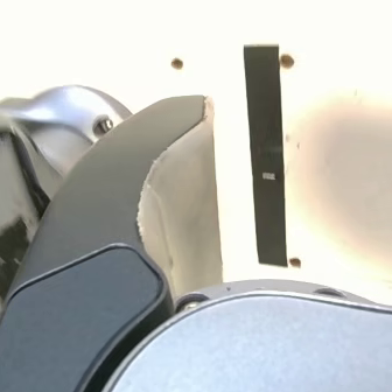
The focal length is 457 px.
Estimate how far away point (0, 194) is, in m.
0.234
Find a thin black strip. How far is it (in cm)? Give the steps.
Pixel: (265, 154)
Endpoints: (250, 156), (282, 155)
Apparent span = sqrt((282 - 250)**2 + (156 - 155)**2) = 32 px
Actual span ~ 1.9 cm
Distance from the camera = focal length * actual span / apparent span = 457 * 1.9 / 32 = 27.1 cm
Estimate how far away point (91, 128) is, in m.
0.284
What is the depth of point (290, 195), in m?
0.283
